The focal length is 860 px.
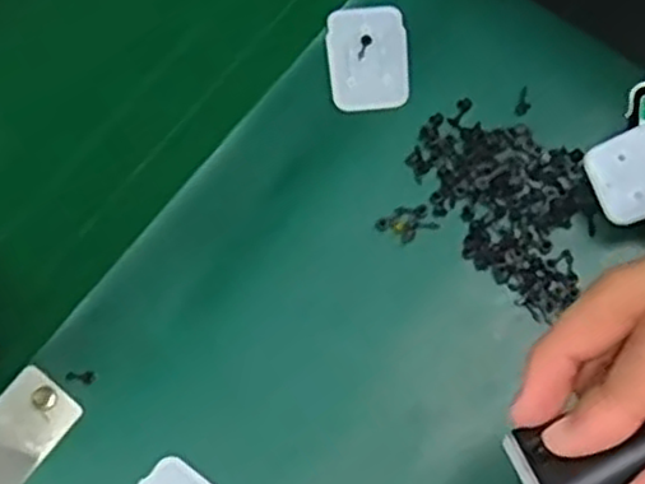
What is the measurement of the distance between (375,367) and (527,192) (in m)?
0.12

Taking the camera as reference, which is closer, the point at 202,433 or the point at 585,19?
the point at 202,433

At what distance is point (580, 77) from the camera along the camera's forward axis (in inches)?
18.99

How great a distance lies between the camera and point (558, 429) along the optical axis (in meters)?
0.24

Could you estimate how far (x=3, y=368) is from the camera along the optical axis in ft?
1.44

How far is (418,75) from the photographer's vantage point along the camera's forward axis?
1.579ft

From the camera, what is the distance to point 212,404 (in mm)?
428

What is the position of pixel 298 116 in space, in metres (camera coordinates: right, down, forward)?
(-0.013, -0.070, 0.475)

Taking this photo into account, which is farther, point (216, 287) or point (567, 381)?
point (216, 287)

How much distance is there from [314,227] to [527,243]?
0.11m

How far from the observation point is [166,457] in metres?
0.42

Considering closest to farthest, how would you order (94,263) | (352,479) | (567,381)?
1. (567,381)
2. (352,479)
3. (94,263)

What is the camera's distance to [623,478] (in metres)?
0.23

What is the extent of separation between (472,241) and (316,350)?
0.320 feet

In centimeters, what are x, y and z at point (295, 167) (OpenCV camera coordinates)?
(-1.5, -4.0, 46.4)

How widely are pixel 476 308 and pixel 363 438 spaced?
8.5 cm

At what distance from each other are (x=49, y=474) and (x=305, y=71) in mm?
250

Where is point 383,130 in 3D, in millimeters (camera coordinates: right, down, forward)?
(33, -61, 471)

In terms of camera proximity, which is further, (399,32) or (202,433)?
(399,32)

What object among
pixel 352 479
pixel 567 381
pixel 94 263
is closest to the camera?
pixel 567 381

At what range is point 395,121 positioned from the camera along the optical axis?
0.47m

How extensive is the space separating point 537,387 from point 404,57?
0.897ft

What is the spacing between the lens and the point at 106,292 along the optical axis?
1.473 ft
